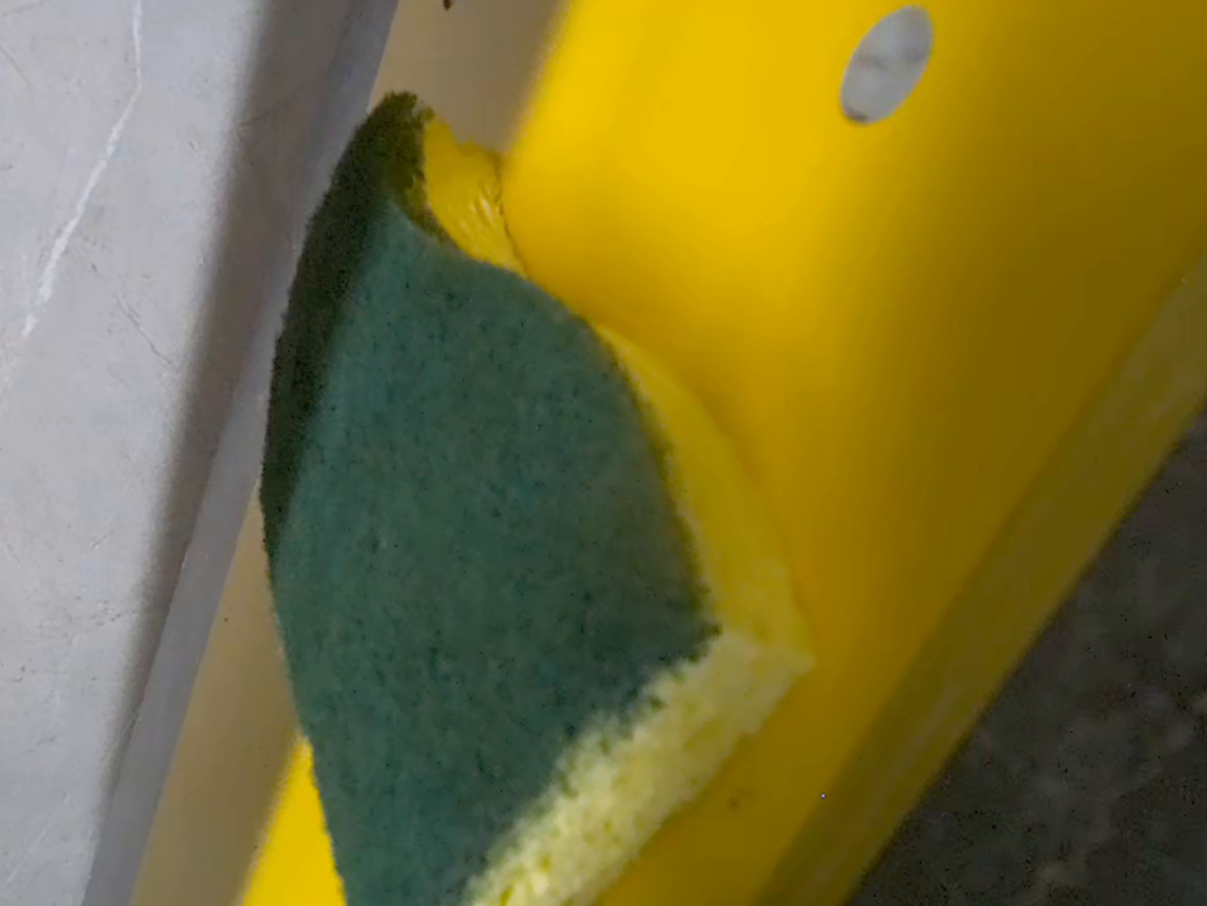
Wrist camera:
How long is the tilted dark-green sponge, as best you can tell? Answer in a sentence.
Answer:
It's about 4.4 inches long.
Depth reading at the tilted dark-green sponge? Answer in a sentence.
Answer:
I'd say 3.6 inches.
